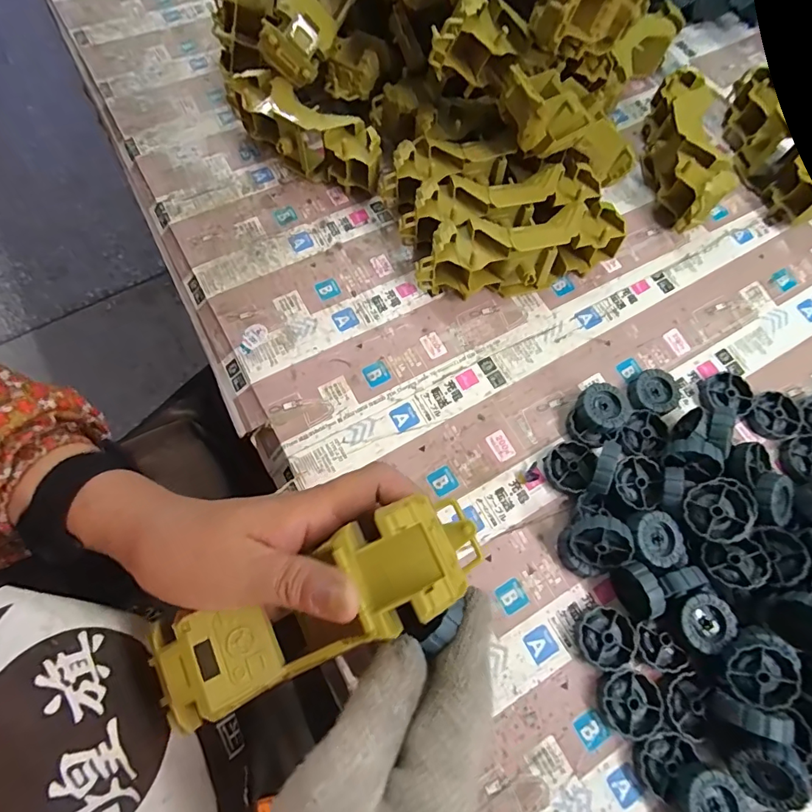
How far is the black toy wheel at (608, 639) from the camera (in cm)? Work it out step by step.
Edges: (604, 607), (604, 672)
True size ≈ 4.6 cm
Size in the image = 672 - 607 = 65 px
Focal length ≈ 450 px
Depth = focal length × true size / size in the image = 450 × 4.6 / 65 = 31.8 cm
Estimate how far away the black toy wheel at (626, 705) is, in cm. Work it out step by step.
Edges: (630, 670), (630, 739)
True size ≈ 4.7 cm
Size in the image = 739 - 670 = 69 px
Depth = focal length × true size / size in the image = 450 × 4.7 / 69 = 30.7 cm
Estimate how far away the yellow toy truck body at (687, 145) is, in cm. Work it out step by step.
Edges: (663, 79), (703, 222)
True size ≈ 14.4 cm
Size in the image = √((703 - 663)² + (222 - 79)²) = 148 px
Depth = focal length × true size / size in the image = 450 × 14.4 / 148 = 43.8 cm
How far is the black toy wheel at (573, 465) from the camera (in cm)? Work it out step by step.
Edges: (542, 466), (596, 466)
True size ≈ 4.3 cm
Size in the image = 596 - 542 = 54 px
Depth = focal length × true size / size in the image = 450 × 4.3 / 54 = 35.8 cm
